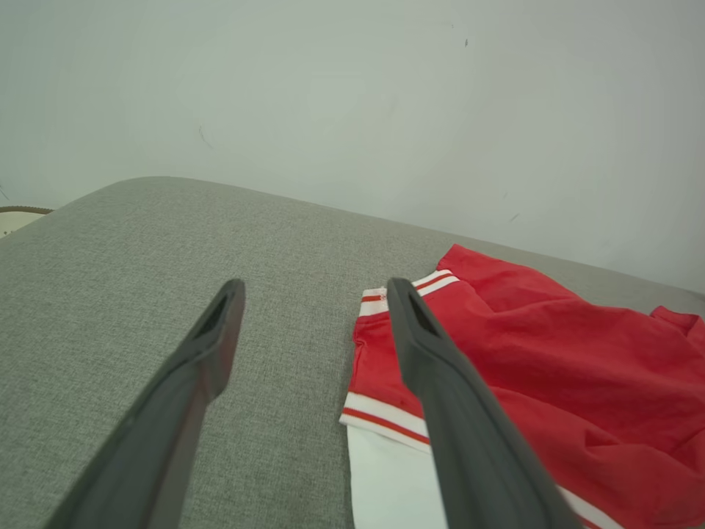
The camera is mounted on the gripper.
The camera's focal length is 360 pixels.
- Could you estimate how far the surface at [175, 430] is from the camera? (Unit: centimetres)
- Approx. 6.1 centimetres.
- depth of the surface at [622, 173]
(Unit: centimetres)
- Approx. 60.1 centimetres.
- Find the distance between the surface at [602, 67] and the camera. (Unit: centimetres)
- Approx. 53.1 centimetres.
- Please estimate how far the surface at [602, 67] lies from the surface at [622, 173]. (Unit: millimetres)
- Approx. 168 millimetres.
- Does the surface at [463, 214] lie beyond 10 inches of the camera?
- Yes.
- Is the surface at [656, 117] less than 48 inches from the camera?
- Yes.
